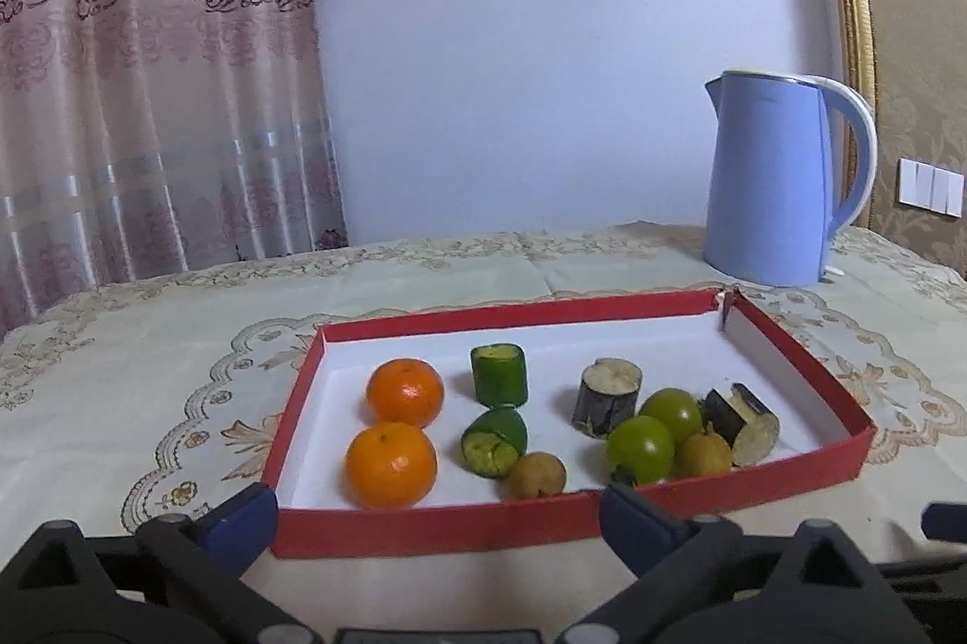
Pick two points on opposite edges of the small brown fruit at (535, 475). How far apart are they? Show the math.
Physical span ≈ 2.8 cm
Edges: (505, 479), (566, 471)
Span in pixels = √((566 - 505)² + (479 - 471)²) = 62 px
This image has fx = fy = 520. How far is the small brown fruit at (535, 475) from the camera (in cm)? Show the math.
Distance from the camera = focal length · physical span / span in pixels = 520 · 2.8 / 62 = 23.5 cm
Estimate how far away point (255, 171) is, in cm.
115.1
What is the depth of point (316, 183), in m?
1.332
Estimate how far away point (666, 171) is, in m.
1.038
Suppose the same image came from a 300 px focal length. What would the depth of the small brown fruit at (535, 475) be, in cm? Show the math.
Distance from the camera = focal length · physical span / span in pixels = 300 · 2.8 / 62 = 13.5 cm
